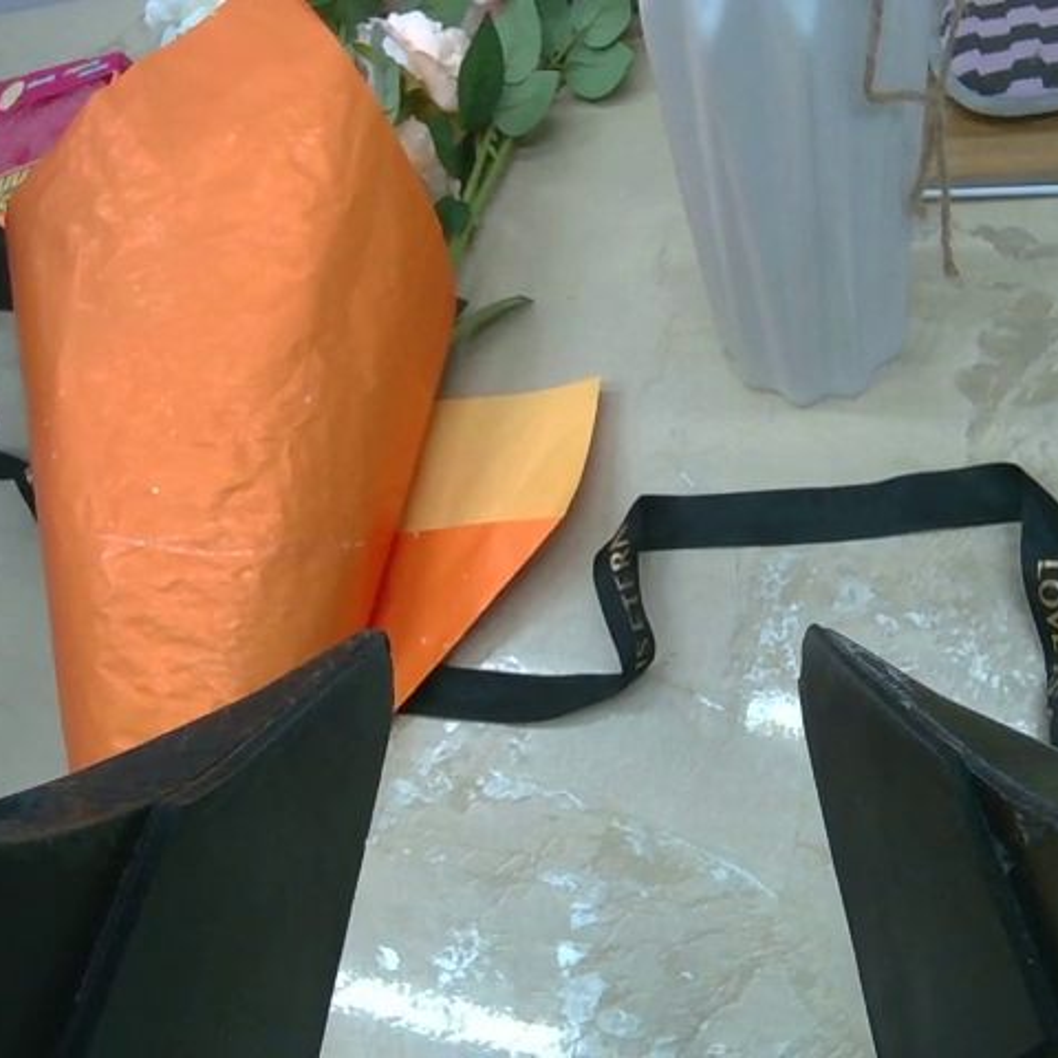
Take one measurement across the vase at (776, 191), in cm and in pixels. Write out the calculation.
Actual size: about 7.3 cm
Endpoints: (687, 211), (917, 161)
Size in pixels = sqrt((917 - 687)^2 + (211 - 161)^2) = 235 px
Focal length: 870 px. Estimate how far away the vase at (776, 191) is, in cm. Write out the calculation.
Depth = focal length * actual size / size in pixels = 870 * 7.3 / 235 = 27.0 cm
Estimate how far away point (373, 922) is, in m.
0.359
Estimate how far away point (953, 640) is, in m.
0.333
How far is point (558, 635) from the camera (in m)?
0.378
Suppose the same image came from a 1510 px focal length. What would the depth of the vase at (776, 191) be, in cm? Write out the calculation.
Depth = focal length * actual size / size in pixels = 1510 * 7.3 / 235 = 46.9 cm
